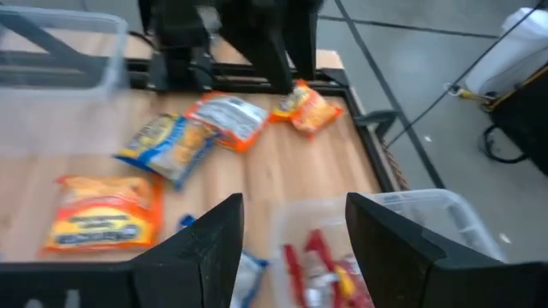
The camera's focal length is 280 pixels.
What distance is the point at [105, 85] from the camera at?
~13.7 inches
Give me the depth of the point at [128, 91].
~21.4 inches
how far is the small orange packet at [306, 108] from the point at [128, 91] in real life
~13.9 inches
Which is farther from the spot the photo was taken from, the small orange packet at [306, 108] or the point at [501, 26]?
the point at [501, 26]
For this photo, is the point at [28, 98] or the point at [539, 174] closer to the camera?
the point at [28, 98]
